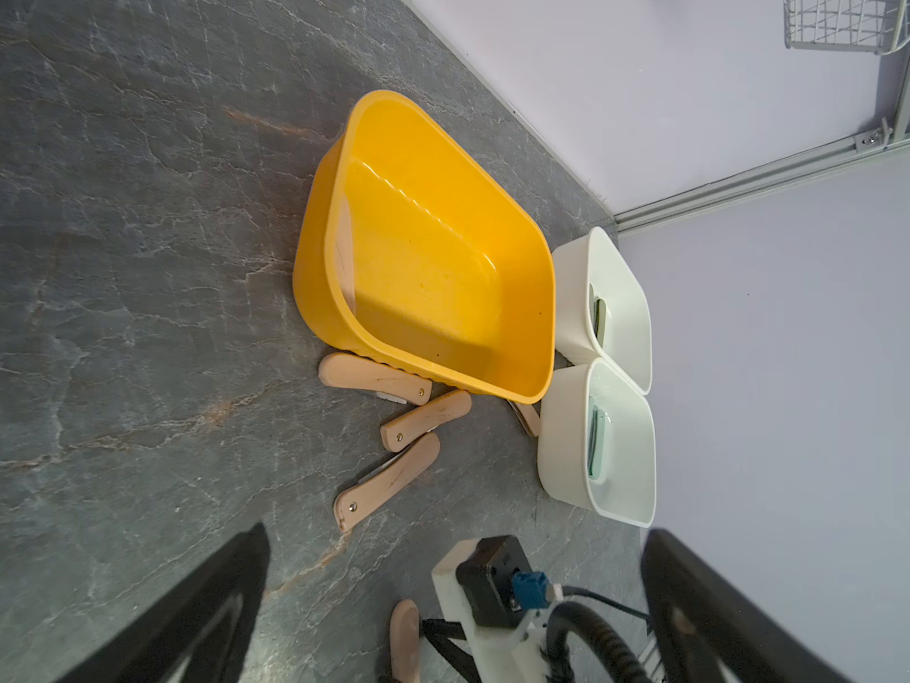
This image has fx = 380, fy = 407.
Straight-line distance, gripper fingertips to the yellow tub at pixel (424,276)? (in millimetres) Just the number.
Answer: 268
